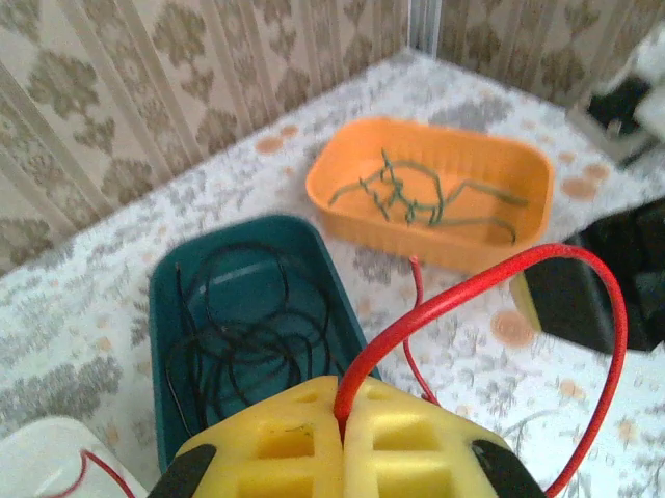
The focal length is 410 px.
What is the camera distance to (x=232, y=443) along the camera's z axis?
0.210 feet

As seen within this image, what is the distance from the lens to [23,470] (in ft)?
1.00

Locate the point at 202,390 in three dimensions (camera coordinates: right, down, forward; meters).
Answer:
(-0.121, 0.127, 0.362)

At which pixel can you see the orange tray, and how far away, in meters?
(524,166), 0.445 meters

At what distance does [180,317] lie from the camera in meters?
0.39

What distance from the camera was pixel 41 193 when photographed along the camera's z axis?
0.47 metres

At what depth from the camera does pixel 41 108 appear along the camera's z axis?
0.42 metres

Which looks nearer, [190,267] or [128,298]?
[190,267]

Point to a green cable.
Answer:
[398,190]

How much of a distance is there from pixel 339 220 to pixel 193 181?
25.0 centimetres

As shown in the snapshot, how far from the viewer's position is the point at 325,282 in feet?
1.27

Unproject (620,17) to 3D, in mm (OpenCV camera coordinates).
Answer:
(363, -297, 511)

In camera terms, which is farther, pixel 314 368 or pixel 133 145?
pixel 133 145

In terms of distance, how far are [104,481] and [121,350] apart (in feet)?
0.40

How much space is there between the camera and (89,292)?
450 mm

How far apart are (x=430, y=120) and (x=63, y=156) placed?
0.48m

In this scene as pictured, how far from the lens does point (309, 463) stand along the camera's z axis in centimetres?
5.9

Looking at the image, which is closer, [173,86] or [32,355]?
[32,355]

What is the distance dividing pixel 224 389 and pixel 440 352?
19.8 cm

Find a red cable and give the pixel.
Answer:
(488, 281)

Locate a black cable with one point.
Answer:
[243, 337]
